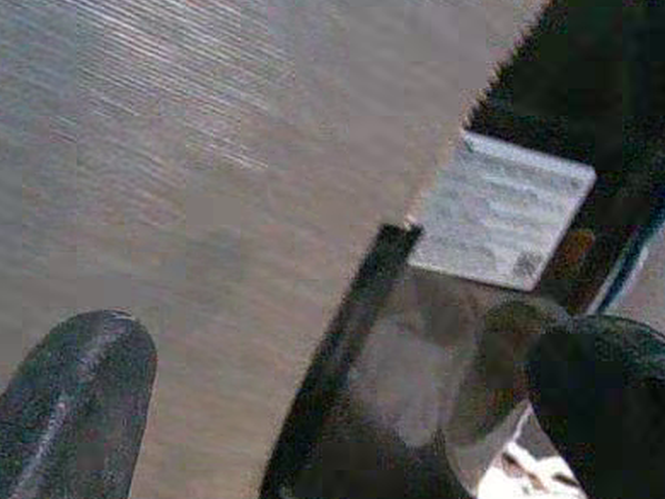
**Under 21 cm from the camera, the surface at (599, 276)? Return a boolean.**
False

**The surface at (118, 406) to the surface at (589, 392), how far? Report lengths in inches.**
Approximately 2.4 in.

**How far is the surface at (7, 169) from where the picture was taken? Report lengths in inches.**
Approximately 7.9 in.

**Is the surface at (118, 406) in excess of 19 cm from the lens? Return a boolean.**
False

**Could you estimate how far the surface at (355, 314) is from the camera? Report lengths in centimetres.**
Approximately 23.4 cm.

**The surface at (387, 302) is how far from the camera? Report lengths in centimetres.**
Approximately 23.8 cm.

